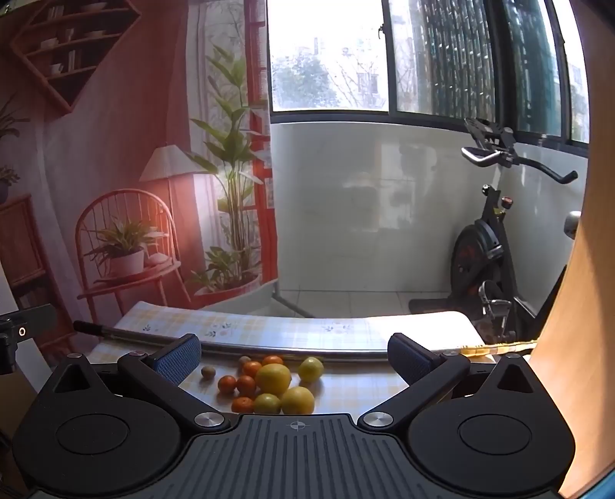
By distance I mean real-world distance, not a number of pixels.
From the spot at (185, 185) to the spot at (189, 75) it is 0.449 metres.
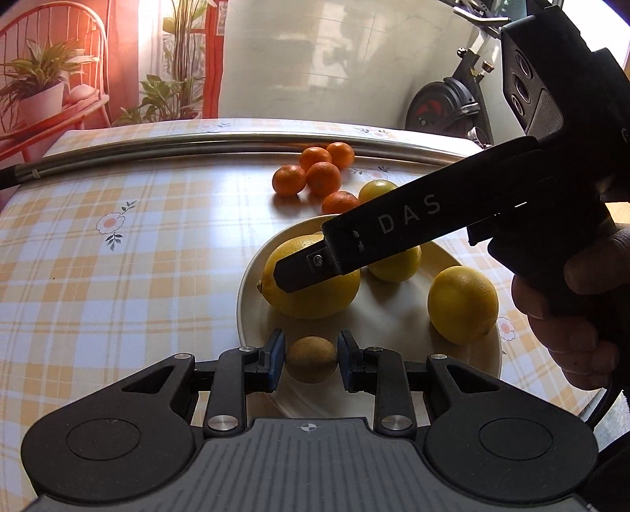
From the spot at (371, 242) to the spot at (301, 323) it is 0.111 metres.
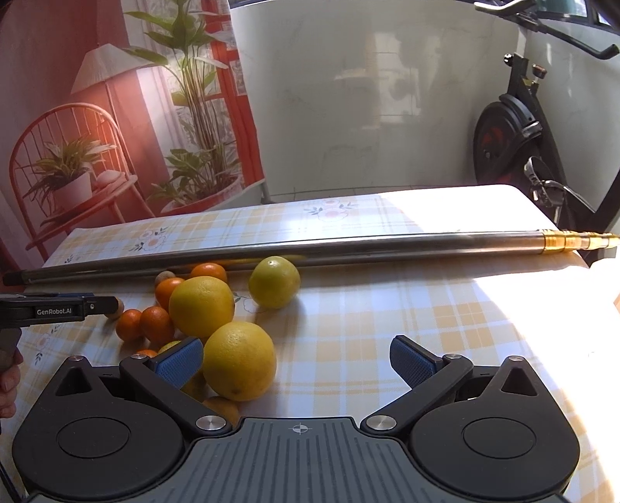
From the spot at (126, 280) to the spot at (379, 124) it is 1.233 metres.
